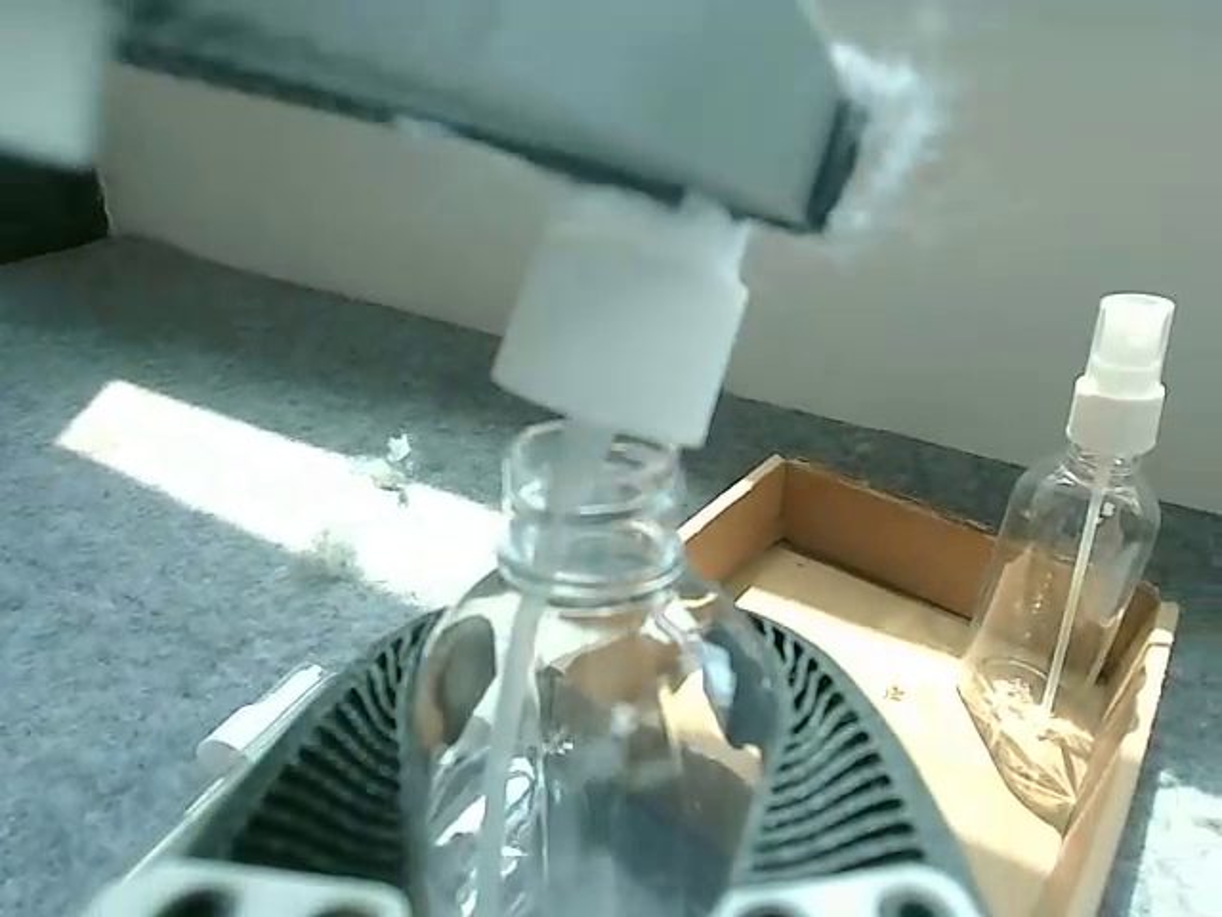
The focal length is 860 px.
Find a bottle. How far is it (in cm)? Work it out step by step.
Pixel: (1079, 526)
Edge pixels: (1004, 778), (1148, 294)
Size in the image = sqrt((1148 - 1004)^2 + (778 - 294)^2) = 505 px
Physical size ≈ 15.3 cm
Distance = focal length * physical size / size in the image = 860 * 15.3 / 505 = 26.1 cm
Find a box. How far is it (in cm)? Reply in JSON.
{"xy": [850, 564], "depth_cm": 35.7}
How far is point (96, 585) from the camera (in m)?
0.33
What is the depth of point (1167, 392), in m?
0.40
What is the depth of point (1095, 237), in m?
0.39
